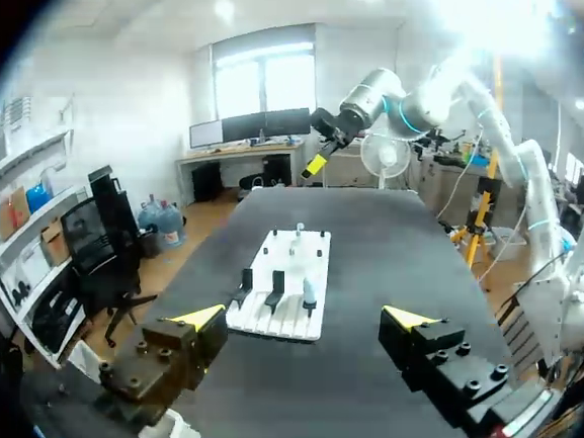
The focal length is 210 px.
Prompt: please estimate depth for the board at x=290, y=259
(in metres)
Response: The z-distance from the camera to the board at x=290, y=259 is 0.44m.

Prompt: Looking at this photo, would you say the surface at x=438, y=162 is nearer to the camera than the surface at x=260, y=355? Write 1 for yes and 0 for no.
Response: 0

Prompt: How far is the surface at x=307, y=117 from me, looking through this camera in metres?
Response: The distance between the lens and the surface at x=307, y=117 is 2.34m.

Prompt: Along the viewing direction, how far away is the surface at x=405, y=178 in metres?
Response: The surface at x=405, y=178 appears at a camera distance of 1.99m.

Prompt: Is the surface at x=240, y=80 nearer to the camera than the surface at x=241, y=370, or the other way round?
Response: Of the surface at x=241, y=370 and the surface at x=240, y=80, nearest the camera position is the surface at x=241, y=370.

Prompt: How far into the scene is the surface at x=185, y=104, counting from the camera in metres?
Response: The surface at x=185, y=104 appears at a camera distance of 2.54m.

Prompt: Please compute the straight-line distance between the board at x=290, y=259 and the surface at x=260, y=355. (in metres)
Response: The board at x=290, y=259 and the surface at x=260, y=355 are 0.22m apart.

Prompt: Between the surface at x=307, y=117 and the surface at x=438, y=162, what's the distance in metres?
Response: Taking depth into account, the surface at x=307, y=117 and the surface at x=438, y=162 are 1.57m apart.

